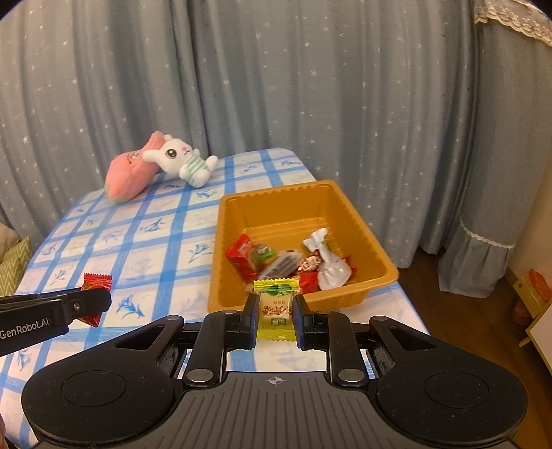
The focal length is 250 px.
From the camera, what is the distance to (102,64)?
0.581 m

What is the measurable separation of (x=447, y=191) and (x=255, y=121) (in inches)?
39.48

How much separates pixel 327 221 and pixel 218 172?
1.325ft

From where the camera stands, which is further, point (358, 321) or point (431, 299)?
point (431, 299)

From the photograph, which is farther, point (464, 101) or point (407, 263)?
point (407, 263)

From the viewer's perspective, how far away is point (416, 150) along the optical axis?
0.951 meters

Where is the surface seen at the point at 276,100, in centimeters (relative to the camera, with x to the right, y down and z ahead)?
(0.5, -48.7, 82.0)

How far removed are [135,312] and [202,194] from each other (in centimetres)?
35.8

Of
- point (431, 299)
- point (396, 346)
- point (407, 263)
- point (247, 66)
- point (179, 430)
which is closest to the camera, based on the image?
point (179, 430)

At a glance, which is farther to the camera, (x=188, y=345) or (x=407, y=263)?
(x=407, y=263)

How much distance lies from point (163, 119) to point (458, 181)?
1364mm

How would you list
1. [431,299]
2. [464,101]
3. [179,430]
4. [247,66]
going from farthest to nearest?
[431,299]
[464,101]
[247,66]
[179,430]

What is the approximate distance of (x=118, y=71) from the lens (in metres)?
0.636

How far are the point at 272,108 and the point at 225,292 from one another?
75.3cm

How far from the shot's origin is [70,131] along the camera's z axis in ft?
2.227

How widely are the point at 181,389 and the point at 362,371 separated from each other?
46mm

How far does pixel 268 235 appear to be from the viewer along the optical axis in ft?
1.521

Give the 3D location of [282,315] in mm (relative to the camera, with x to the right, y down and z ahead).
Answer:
(4, 40, 132)

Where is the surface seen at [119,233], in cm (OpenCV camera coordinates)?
(-36.2, -1.4, 52.7)

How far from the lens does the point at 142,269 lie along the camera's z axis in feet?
1.386

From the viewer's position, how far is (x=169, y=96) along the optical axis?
681 mm

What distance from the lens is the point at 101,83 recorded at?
622mm

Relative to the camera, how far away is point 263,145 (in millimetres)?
909
